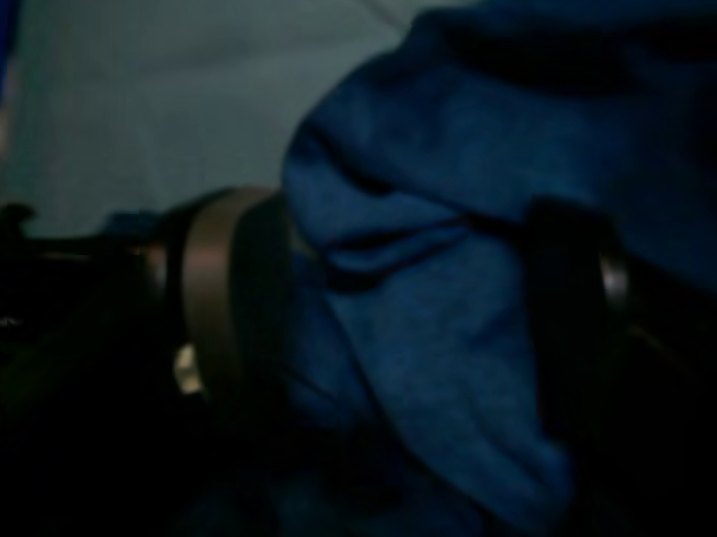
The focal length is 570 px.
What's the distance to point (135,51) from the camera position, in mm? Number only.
301

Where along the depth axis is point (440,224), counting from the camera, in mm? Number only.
117

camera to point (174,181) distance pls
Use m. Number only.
0.254

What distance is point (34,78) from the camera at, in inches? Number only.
16.0

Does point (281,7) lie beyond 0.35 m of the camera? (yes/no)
No.

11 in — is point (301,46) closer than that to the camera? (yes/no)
Yes.

